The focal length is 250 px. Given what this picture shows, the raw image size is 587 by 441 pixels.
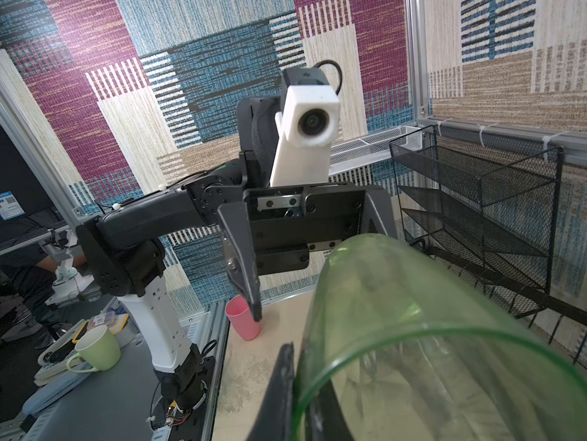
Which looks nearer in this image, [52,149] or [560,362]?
[560,362]

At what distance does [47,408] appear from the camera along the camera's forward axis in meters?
0.698

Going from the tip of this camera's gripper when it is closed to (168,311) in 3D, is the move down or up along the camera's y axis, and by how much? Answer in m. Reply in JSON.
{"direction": "down", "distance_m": 0.120}

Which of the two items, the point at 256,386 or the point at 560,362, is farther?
the point at 256,386

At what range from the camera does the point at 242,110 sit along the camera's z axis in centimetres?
25.4

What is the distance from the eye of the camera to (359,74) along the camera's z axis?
0.665 meters

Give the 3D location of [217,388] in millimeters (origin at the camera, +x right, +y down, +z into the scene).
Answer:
(-185, 382, 612)

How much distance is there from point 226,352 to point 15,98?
78.9 centimetres

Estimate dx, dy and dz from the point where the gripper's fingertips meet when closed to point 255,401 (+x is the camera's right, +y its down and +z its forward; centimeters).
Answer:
(-8.4, 32.7, 46.2)

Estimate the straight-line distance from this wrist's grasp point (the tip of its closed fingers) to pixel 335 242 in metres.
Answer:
0.143

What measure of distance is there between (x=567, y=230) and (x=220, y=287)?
34.84 inches

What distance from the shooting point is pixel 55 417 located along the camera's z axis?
2.189 ft

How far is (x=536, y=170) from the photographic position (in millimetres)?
385

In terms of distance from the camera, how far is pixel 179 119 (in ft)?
2.167

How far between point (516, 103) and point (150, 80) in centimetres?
79.4

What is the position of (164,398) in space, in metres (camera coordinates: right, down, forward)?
(-0.278, 0.360, 0.546)

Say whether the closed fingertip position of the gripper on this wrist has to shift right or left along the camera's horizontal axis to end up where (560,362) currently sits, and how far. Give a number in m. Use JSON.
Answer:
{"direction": "right", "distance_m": 0.067}

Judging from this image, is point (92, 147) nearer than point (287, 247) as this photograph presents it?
No

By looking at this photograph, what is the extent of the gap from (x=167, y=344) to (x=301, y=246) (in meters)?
0.429

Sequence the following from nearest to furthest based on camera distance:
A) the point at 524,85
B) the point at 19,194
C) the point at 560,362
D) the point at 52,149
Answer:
1. the point at 560,362
2. the point at 524,85
3. the point at 52,149
4. the point at 19,194

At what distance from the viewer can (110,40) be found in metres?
0.583

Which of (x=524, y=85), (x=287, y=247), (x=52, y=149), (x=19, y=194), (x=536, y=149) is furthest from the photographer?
(x=19, y=194)

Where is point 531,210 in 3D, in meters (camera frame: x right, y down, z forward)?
(0.471, -0.018, 0.479)

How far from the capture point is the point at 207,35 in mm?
599

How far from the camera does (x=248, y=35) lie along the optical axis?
607mm

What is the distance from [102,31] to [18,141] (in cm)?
32.9

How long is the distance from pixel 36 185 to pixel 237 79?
654 millimetres
